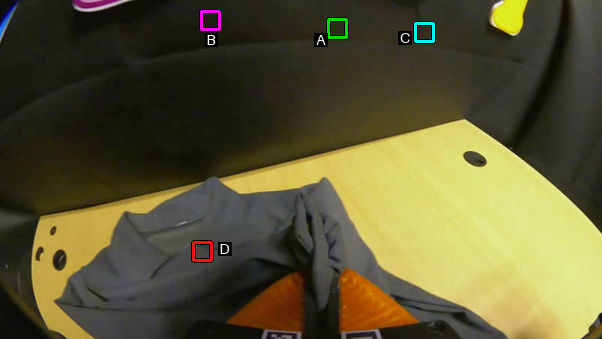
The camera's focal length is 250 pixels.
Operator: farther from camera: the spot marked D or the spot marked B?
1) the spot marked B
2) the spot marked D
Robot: 2)
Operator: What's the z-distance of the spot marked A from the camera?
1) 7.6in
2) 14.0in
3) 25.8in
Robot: 1)
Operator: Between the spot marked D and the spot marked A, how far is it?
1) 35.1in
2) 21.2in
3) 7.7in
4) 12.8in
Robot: 4)
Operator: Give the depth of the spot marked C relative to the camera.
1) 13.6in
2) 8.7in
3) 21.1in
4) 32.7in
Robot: 2)
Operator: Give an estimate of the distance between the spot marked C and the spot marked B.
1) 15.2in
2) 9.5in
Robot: 2)
